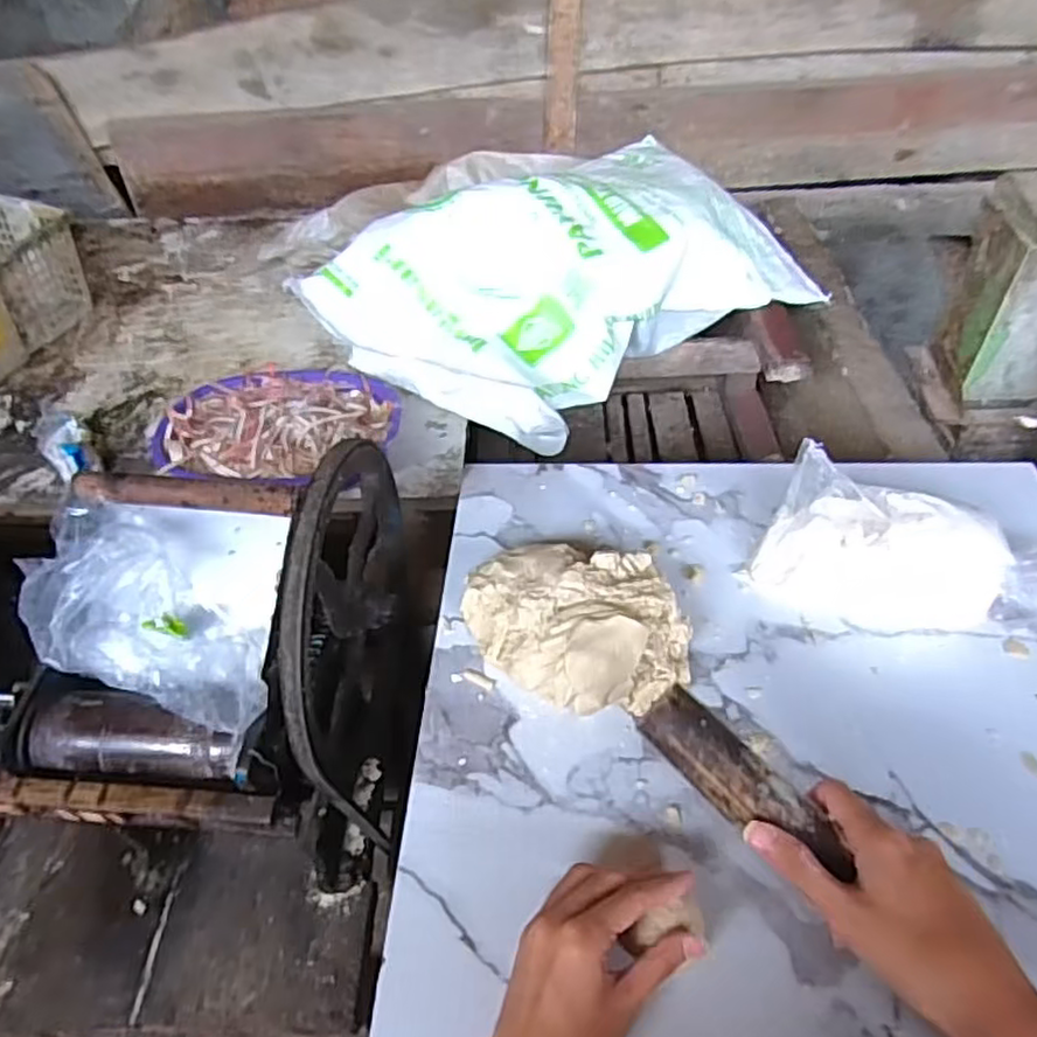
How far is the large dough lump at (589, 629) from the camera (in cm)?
54.5
